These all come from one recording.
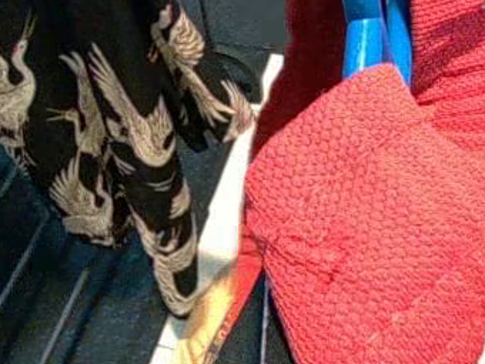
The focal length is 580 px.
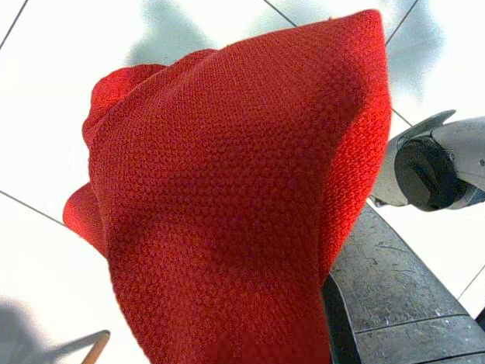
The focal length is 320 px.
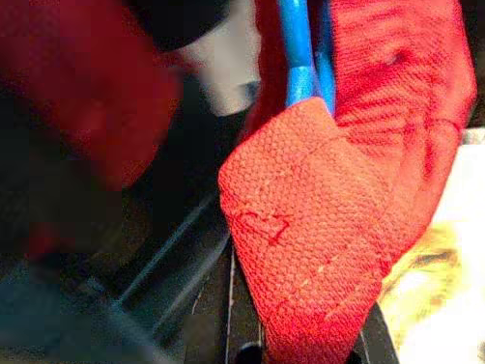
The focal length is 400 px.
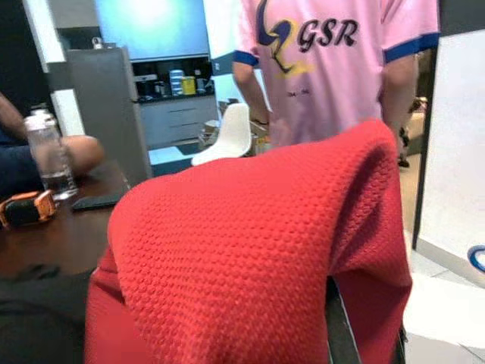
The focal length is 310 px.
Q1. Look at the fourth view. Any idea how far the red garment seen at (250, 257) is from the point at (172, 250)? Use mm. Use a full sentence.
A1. distance from the red garment seen at (250, 257) to the point at (172, 250) is roughly 19 mm

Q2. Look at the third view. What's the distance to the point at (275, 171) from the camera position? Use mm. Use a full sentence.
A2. From the lens, the point at (275, 171) is about 69 mm away.

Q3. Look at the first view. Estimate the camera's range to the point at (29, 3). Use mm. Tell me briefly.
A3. The point at (29, 3) is at a depth of 548 mm.

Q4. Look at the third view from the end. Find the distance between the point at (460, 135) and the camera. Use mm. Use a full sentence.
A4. Measured from the camera, the point at (460, 135) is 282 mm away.

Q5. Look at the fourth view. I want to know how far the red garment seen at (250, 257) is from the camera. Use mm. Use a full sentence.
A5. The red garment seen at (250, 257) has a depth from the camera of 61 mm.

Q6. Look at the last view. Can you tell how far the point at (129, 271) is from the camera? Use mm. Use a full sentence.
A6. From where the picture was taken, the point at (129, 271) is about 71 mm away.

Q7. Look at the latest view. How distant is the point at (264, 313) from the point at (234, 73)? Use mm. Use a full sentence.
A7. Going straight from the point at (234, 73) to the point at (264, 313) covers 927 mm.

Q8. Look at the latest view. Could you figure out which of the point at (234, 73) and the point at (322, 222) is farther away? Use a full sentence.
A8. Out of the point at (234, 73) and the point at (322, 222), the one further from the camera is the point at (234, 73).

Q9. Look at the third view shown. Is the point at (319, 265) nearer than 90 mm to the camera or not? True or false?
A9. True.

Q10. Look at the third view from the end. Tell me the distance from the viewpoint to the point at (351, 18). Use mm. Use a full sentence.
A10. The estimated depth of the point at (351, 18) from the camera is 71 mm.

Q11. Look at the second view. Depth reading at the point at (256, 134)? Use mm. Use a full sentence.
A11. The camera is separated from the point at (256, 134) by 65 mm.

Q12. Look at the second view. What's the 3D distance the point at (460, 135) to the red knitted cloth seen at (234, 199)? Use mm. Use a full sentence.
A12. The 3D distance between the point at (460, 135) and the red knitted cloth seen at (234, 199) comes to 300 mm.

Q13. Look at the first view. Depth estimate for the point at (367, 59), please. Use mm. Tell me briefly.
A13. The scene depth at the point at (367, 59) is 90 mm.

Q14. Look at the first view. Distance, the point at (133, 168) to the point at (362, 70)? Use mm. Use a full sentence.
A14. distance from the point at (133, 168) to the point at (362, 70) is roughly 626 mm

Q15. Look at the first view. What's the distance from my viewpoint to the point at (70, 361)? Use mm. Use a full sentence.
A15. The photo places the point at (70, 361) at a depth of 995 mm.

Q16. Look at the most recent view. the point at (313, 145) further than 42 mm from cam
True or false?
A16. True.

